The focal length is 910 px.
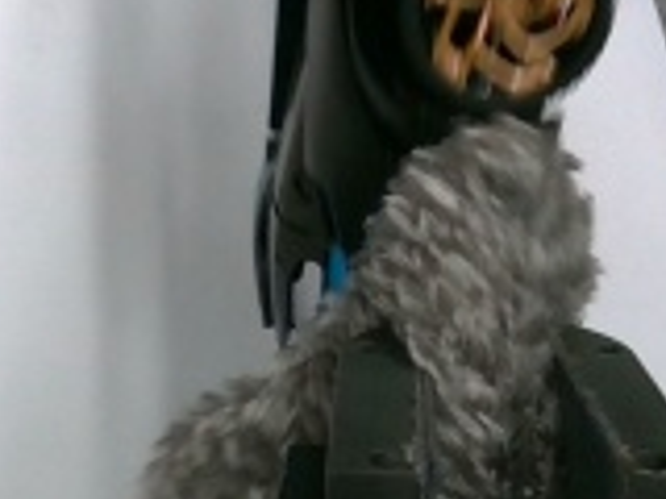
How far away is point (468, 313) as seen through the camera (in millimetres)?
96

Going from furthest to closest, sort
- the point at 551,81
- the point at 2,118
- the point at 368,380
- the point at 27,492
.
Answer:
1. the point at 2,118
2. the point at 27,492
3. the point at 551,81
4. the point at 368,380

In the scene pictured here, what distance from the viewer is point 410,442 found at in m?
0.079

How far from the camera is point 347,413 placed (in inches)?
3.34

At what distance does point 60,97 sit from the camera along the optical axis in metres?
0.238

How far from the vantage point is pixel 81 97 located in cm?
23.9

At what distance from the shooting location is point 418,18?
0.392 feet

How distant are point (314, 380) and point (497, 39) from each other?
0.167ft

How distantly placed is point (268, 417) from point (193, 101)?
14.0 cm

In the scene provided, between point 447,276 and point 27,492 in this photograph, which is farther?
point 27,492

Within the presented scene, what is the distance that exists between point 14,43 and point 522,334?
0.189 metres

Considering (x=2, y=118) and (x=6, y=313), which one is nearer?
(x=6, y=313)

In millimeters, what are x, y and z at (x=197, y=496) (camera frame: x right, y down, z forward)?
(-17, 32, 115)

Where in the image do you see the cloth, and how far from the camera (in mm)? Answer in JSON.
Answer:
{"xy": [464, 255], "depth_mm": 98}

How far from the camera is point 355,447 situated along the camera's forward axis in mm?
79

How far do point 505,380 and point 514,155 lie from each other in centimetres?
2.6

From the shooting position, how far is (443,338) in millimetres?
95

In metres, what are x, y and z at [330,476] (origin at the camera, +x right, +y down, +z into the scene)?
(0.000, 0.019, 0.075)
